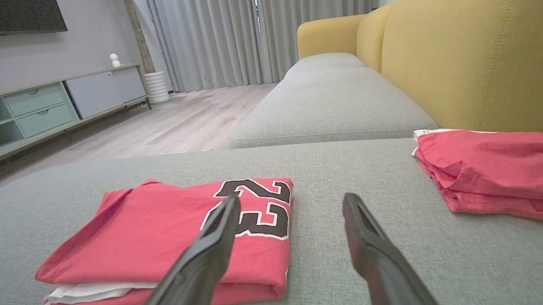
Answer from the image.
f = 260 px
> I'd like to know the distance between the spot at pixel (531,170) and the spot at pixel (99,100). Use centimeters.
283
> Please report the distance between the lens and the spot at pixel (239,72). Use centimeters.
375
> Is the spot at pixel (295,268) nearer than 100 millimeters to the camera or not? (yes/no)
no
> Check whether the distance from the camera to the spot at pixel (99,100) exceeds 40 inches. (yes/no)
yes
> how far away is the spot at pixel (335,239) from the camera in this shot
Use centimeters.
23
